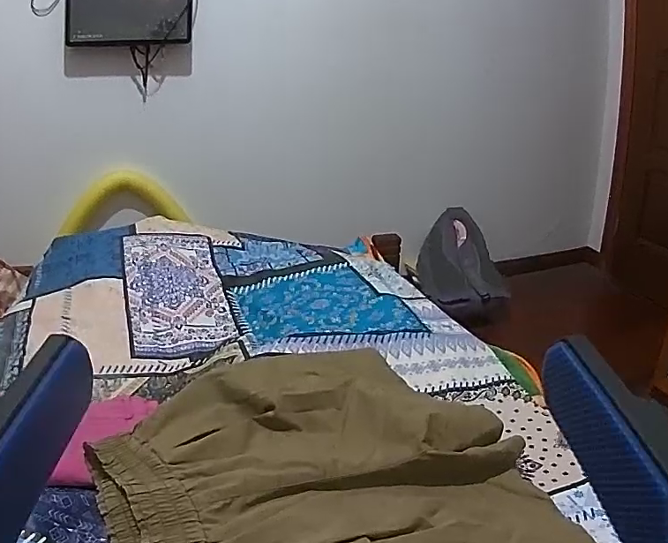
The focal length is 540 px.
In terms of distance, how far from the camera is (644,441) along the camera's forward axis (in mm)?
80

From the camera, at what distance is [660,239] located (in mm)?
2062

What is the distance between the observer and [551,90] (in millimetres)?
2141

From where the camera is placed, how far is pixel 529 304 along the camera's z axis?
2151 mm

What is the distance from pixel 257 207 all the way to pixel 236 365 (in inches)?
52.10

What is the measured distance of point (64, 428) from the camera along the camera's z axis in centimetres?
10.0

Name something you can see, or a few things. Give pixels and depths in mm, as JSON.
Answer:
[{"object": "khaki pants", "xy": [341, 518], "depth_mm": 391}, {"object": "patchwork bedspread", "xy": [315, 315], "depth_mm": 796}]

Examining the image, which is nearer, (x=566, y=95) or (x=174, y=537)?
(x=174, y=537)

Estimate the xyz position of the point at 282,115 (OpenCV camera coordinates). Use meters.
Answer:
(-0.173, -0.527, 1.779)

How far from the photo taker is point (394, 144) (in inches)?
77.48

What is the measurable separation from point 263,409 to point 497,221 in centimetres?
193.2

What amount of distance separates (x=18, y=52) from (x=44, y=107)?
202 mm

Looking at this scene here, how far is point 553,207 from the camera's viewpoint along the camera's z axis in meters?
2.386

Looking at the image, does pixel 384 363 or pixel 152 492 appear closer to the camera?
pixel 152 492

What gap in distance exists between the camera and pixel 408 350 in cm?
73.1

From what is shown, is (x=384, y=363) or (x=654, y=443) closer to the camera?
(x=654, y=443)

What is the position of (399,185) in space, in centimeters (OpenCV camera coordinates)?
(25.0, -32.4, 204.1)

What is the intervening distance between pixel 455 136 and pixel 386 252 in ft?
3.034
